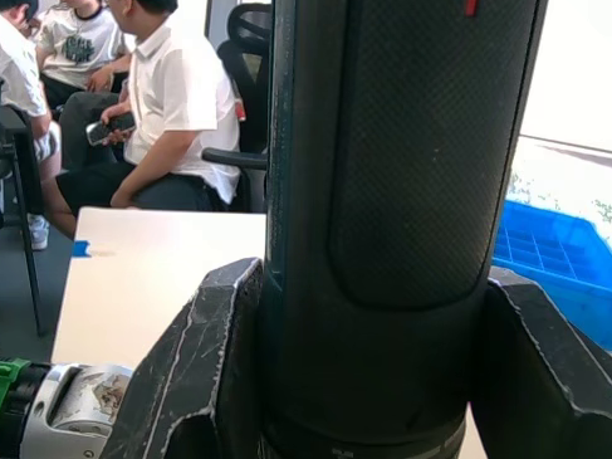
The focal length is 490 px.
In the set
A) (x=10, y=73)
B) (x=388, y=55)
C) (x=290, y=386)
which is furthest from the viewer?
(x=10, y=73)

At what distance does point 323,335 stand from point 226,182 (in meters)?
1.39

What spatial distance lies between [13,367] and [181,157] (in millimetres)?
1123

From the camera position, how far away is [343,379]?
2.84 inches

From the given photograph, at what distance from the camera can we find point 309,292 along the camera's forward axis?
0.07 m

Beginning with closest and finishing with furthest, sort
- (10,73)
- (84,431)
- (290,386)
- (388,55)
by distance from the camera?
1. (388,55)
2. (290,386)
3. (84,431)
4. (10,73)

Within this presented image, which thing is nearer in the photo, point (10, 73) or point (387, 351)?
point (387, 351)

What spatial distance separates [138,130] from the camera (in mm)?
1442

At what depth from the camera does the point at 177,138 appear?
1.34 meters

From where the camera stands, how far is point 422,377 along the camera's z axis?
7.3cm

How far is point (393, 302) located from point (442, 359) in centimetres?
1.4

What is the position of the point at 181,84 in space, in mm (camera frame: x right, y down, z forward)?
(-334, -389, 1348)

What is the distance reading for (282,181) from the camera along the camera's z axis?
6.5cm

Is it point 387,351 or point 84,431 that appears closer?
point 387,351

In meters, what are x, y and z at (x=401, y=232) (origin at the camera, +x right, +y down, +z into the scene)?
(0.012, 0.000, 0.063)

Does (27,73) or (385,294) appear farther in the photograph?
(27,73)

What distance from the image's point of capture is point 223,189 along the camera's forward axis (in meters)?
1.43

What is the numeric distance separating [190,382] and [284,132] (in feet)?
0.11

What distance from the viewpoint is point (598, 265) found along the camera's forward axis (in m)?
0.67

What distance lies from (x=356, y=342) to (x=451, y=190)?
0.03 meters

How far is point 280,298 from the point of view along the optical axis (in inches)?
2.84

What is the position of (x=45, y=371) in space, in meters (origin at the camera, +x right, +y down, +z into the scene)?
(-0.156, 0.085, 0.307)
